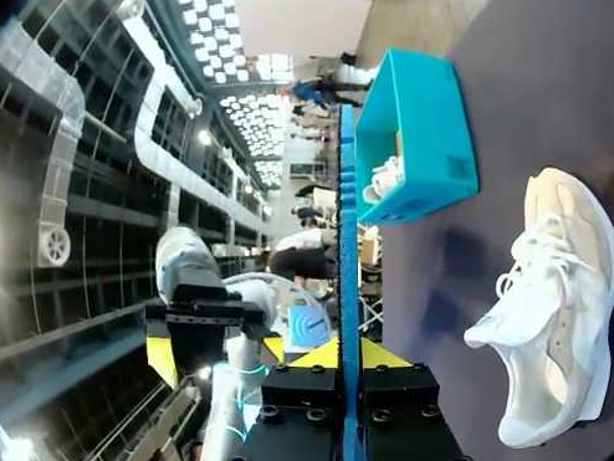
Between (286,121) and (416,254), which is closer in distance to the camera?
(416,254)

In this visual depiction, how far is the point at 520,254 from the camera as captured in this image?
6.97 inches

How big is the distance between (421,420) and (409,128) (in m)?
0.407

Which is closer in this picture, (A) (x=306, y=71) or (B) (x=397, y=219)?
(B) (x=397, y=219)

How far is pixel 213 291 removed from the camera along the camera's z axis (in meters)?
0.270

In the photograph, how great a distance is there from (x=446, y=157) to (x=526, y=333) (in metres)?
0.326

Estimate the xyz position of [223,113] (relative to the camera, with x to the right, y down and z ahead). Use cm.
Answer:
(-264.4, -349.8, 710.5)

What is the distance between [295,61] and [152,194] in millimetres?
4749

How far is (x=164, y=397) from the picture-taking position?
187.99 inches

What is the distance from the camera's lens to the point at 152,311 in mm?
225

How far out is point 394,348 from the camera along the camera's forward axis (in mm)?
763

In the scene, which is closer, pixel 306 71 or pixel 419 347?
pixel 419 347

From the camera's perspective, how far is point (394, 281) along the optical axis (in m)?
0.789

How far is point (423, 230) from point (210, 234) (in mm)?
7684

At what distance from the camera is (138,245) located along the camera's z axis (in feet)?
17.168

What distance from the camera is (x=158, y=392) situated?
15.555 ft

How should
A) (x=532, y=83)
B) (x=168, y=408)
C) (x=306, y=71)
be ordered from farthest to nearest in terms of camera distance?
(x=306, y=71)
(x=168, y=408)
(x=532, y=83)

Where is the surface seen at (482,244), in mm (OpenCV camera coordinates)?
(285, 20, 357)

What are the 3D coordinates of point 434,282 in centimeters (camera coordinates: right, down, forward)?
(28.1, 11.6, 52.5)

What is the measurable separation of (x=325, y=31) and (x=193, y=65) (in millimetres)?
3637

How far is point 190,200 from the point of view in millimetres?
6908

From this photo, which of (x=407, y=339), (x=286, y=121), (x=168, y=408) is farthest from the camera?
(x=286, y=121)

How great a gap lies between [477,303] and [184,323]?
0.432 metres
